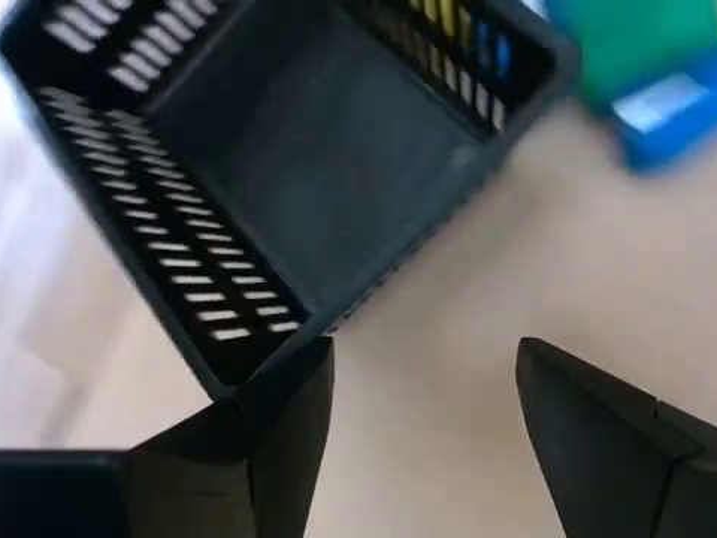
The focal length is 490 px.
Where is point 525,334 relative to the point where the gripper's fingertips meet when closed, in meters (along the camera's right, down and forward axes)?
(0.036, 0.000, 0.036)

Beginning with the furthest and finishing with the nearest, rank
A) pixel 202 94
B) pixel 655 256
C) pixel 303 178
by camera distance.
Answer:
pixel 202 94 > pixel 303 178 > pixel 655 256

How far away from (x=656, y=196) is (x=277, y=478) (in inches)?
5.20

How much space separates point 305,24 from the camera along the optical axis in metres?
0.187

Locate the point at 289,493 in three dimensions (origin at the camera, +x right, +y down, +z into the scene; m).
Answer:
(-0.010, 0.034, 0.073)

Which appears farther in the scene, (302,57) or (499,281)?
(302,57)

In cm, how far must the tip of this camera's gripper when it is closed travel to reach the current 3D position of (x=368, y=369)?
5.4

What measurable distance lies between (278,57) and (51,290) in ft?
0.450

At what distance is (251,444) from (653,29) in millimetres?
146

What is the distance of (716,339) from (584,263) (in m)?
0.040

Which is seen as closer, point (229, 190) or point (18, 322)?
point (229, 190)

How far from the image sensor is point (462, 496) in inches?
5.68

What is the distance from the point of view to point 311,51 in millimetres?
184

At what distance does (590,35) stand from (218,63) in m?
0.139

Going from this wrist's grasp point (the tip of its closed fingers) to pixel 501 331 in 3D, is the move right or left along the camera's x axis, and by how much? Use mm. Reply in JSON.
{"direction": "right", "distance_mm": 29}

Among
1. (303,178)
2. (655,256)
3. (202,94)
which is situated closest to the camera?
(655,256)

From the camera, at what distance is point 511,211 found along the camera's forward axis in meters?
0.152

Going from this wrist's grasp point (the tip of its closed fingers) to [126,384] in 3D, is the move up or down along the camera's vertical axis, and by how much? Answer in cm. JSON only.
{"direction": "down", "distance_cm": 2.5}

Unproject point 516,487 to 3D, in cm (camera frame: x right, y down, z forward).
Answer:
(4.7, 6.5, 14.0)

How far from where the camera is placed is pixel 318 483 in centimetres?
16.0

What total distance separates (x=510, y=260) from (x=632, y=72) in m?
0.062

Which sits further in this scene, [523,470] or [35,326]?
[35,326]

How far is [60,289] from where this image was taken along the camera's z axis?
8.24 inches

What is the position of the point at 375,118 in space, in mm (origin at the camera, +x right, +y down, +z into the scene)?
(6, -53, 172)

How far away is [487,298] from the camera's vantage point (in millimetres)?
150

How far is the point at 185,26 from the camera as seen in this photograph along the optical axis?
0.195m

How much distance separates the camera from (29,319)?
213mm
